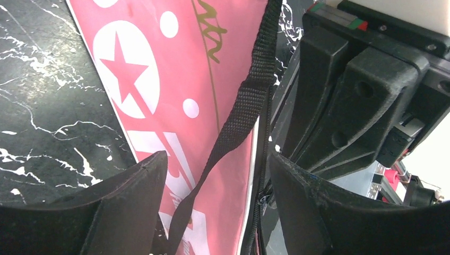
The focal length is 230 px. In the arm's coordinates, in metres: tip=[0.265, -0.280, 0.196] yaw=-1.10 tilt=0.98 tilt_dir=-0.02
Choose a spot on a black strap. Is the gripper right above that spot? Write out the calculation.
Black strap: at (252, 92)
Going straight down, the gripper lands at: (138, 136)
Offset right in the image ≈ 0.006 m
Offset up in the image ≈ 0.040 m
Image right, in the arm's axes = (cos(yaw), sin(yaw)) = (cos(-1.10), sin(-1.10)) = (0.454, -0.891)
Image up, in the arm's axes = (-sin(yaw), cos(yaw)) = (0.891, 0.454)
Move = offset right × image right + offset up × image up = 0.006 × (0.454, -0.891) + 0.040 × (0.891, 0.454) = (0.038, 0.013) m
New position = tip + move = (0.265, -0.280) + (0.038, 0.013) = (0.303, -0.267) m
Distance to move = √(0.038² + 0.013²) = 0.040 m
Lined up (within 0.02 m)? 0.040 ≥ 0.02, so no
